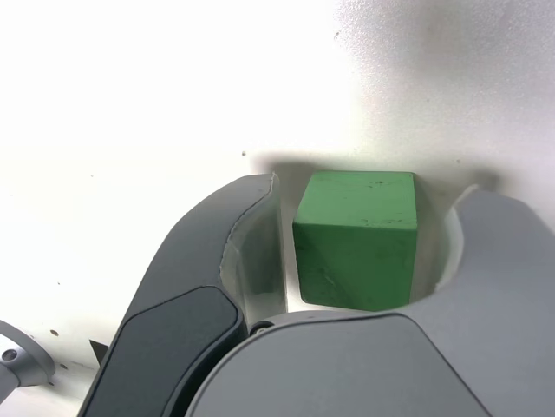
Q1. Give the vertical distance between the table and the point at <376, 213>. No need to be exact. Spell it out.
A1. three centimetres

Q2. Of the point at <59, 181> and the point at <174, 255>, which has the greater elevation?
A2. the point at <174, 255>

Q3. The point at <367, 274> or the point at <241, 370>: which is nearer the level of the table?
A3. the point at <367, 274>

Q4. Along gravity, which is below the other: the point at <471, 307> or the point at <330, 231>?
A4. the point at <330, 231>

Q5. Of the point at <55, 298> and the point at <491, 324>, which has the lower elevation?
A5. the point at <55, 298>

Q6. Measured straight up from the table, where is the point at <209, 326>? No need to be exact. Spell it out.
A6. nine centimetres

